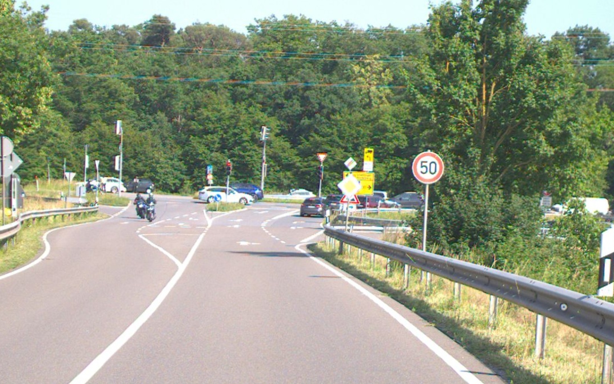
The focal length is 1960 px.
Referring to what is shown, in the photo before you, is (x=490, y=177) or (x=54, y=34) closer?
(x=490, y=177)

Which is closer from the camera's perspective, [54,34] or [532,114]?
[532,114]

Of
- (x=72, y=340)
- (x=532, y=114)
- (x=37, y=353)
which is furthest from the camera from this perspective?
(x=532, y=114)

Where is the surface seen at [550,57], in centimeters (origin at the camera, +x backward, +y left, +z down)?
(-4889, -608, -332)

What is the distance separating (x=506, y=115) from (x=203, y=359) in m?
31.8

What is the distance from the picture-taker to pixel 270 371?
672 inches

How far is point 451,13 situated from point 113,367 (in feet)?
110

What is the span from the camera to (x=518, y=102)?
48.6 m

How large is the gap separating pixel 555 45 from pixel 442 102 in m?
3.15

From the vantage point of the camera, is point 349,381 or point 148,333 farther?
point 148,333

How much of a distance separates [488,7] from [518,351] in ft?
102

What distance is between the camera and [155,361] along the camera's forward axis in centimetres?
1810

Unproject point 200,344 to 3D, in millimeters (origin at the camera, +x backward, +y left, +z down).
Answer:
(-19940, 1080, 1540)

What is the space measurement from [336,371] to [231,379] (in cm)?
121

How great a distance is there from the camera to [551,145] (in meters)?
47.9

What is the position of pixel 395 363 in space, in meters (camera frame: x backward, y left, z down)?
(-18.11, -0.82, 1.57)

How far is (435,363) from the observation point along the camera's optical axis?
1815 centimetres

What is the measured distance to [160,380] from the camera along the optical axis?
1615 cm

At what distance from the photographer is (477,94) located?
4894cm

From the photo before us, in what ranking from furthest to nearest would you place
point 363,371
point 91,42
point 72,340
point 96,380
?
1. point 91,42
2. point 72,340
3. point 363,371
4. point 96,380

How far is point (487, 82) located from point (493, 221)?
3.98 meters

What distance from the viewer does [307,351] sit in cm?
1928

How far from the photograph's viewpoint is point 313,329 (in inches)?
893
